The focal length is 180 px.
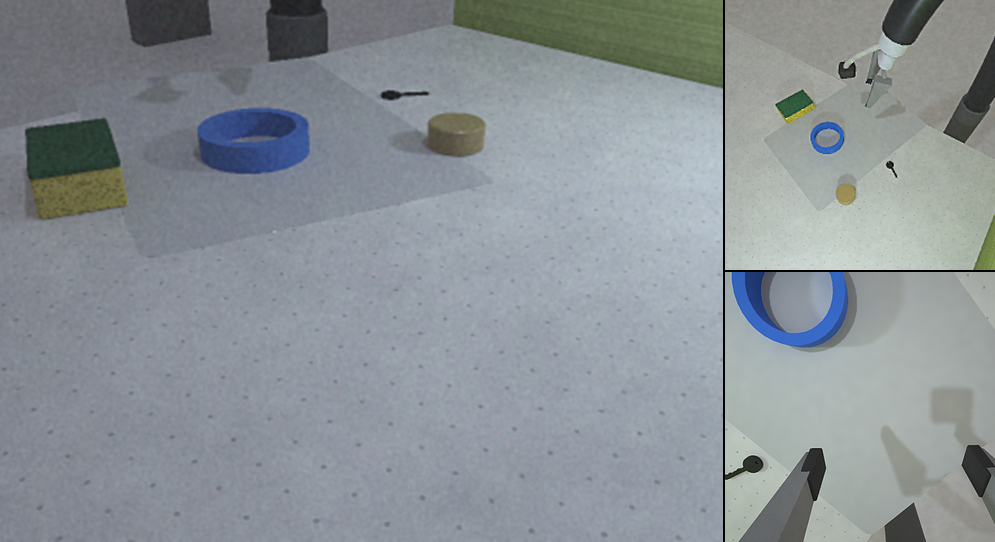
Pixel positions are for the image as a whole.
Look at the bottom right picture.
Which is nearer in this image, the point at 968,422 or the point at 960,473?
the point at 968,422

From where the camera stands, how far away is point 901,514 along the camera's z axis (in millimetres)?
428

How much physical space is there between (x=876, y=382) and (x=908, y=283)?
4.11 inches

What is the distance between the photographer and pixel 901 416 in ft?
0.70

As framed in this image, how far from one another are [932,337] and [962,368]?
0.159ft

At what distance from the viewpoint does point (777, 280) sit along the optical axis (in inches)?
7.42

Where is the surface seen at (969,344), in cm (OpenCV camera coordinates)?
(12.0, -6.9, 19.0)

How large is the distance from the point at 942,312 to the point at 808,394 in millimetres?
171

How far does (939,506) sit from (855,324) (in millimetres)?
1164

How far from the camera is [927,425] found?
0.702 ft

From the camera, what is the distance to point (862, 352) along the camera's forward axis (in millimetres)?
199

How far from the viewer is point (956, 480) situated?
0.98 m

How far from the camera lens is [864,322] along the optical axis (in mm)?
192

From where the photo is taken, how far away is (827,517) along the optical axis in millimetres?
252

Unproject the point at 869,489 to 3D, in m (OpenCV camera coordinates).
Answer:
(0.013, 0.109, 0.239)

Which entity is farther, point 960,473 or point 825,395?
point 960,473
